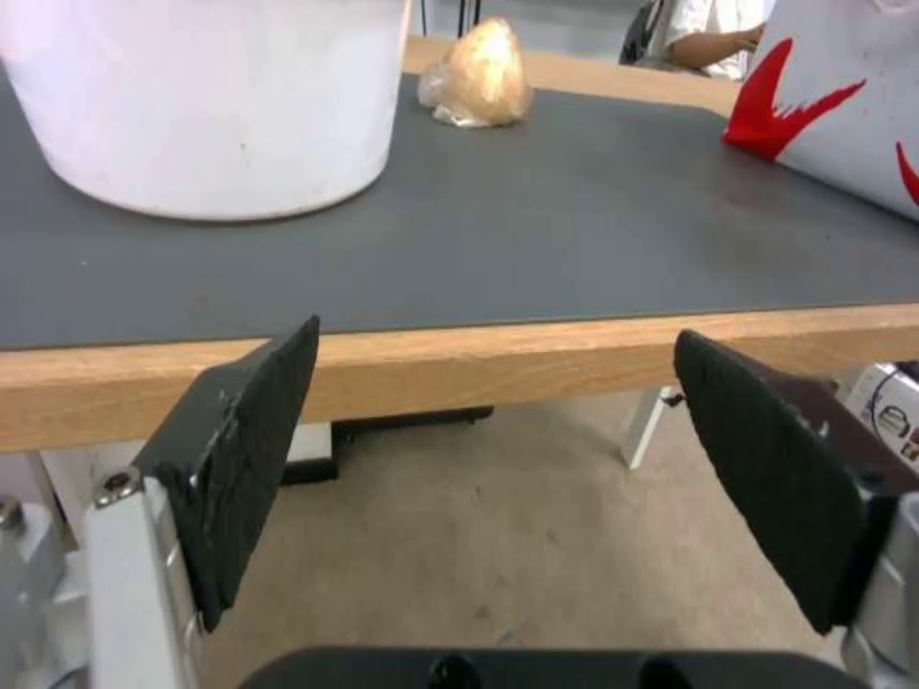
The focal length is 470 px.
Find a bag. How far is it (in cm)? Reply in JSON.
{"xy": [842, 106], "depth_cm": 41.0}
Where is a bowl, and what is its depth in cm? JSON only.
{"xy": [211, 106], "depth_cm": 19.5}
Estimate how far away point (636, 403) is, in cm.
149.8
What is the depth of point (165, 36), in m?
0.178
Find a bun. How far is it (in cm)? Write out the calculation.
Pixel: (483, 72)
Opposite edges: (417, 95), (524, 64)
Span in the image = sqrt((524 - 417)^2 + (95 - 64)^2) = 111 px
Physical span ≈ 9.4 cm
Distance = focal length * physical span / span in the image = 470 * 9.4 / 111 = 39.8 cm
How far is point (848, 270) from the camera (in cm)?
30.9
